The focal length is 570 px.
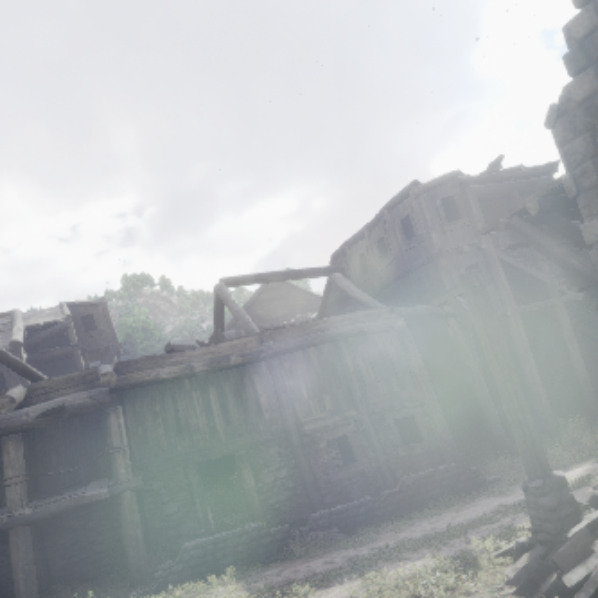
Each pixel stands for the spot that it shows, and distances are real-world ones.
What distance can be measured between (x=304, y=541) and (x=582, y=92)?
35.1 feet

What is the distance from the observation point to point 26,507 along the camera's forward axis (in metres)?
13.3

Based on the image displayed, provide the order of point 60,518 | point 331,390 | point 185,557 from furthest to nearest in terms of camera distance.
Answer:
point 331,390 → point 60,518 → point 185,557

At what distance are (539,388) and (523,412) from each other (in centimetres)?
1271

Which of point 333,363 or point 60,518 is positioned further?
point 333,363

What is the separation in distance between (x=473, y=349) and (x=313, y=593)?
1306cm

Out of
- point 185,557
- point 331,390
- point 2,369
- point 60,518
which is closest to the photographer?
point 185,557

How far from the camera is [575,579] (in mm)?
7099

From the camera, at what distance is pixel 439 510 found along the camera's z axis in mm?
12950

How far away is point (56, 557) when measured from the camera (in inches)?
592

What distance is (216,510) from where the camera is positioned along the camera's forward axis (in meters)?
19.8

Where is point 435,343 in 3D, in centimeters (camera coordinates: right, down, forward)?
(635, 211, 2608)

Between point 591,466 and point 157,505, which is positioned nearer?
point 591,466

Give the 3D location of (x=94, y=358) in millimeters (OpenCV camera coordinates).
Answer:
(-12955, 3869, 37477)

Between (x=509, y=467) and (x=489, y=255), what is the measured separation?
27.2 ft

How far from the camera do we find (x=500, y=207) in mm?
25527

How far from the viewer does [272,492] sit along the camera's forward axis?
16826 millimetres

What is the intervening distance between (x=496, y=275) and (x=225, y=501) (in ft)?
42.8

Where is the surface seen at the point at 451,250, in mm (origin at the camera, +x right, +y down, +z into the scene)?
(5860, -1805, 21604)

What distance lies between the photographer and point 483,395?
1948 centimetres

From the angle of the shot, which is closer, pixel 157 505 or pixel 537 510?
pixel 537 510

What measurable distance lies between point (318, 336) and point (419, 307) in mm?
3885

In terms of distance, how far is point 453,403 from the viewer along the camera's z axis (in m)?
25.7
